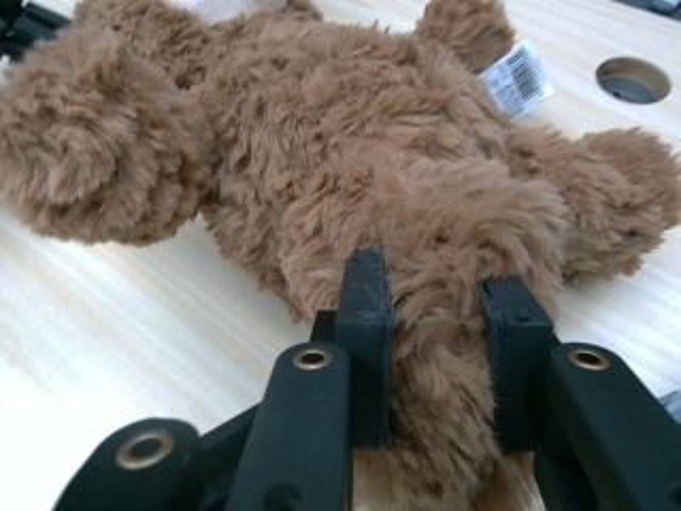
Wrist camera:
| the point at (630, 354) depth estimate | 0.207 m |
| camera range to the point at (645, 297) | 0.222 m |
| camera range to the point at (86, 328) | 0.246 m |
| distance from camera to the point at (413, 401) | 0.085 m |
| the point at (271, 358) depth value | 0.226 m |
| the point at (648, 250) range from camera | 0.193 m |
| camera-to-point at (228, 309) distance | 0.242 m |
